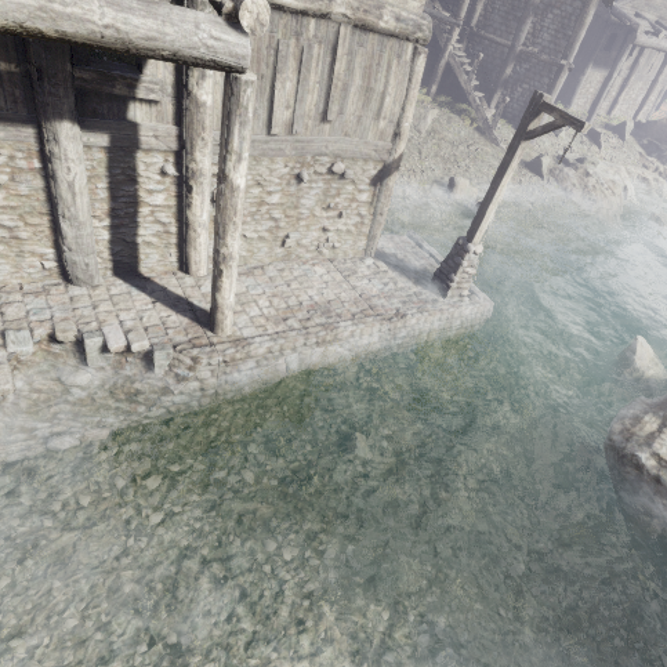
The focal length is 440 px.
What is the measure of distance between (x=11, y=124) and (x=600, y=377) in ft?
46.7

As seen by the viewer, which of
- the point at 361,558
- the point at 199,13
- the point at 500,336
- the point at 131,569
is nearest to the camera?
the point at 199,13

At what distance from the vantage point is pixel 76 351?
8.23 meters

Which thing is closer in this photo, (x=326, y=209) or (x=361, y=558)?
(x=361, y=558)

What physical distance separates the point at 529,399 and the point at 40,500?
10.1 metres

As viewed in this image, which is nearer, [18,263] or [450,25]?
[18,263]

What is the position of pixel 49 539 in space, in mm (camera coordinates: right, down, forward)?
(-4149, 3041, 6731)

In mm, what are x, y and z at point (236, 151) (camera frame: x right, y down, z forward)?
(-1377, -2637, 6697)

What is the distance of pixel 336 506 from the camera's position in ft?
25.9

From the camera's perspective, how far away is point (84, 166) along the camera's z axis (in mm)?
7788

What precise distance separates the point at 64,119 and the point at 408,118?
6864mm

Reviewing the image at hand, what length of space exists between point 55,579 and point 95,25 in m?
6.96

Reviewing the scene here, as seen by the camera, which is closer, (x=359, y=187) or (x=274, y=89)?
(x=274, y=89)

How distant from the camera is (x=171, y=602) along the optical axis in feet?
20.9

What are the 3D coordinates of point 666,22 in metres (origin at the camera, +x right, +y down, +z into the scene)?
(21.25, -19.75, 27.38)

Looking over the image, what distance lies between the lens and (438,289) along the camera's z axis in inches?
481

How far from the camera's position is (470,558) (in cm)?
758

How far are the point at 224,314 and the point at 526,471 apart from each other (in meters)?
7.16

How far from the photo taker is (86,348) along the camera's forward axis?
8.03 meters

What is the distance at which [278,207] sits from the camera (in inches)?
410

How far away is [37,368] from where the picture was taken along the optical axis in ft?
27.1

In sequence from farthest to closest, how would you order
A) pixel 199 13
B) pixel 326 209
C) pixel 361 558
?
pixel 326 209, pixel 361 558, pixel 199 13

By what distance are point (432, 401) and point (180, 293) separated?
608 centimetres
